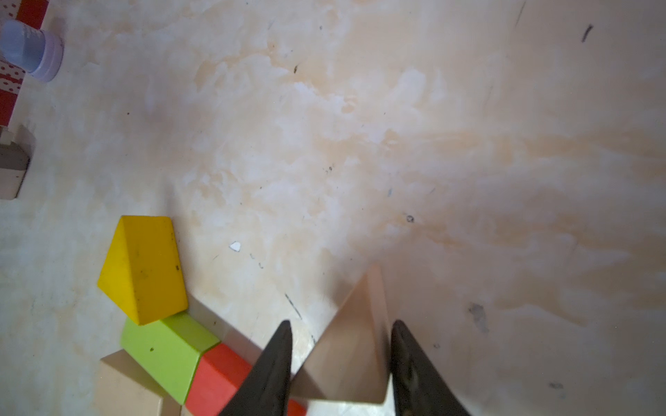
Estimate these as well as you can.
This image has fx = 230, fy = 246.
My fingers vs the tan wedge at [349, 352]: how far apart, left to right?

Right by 0.005 m.

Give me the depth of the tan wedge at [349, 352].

0.084 m.

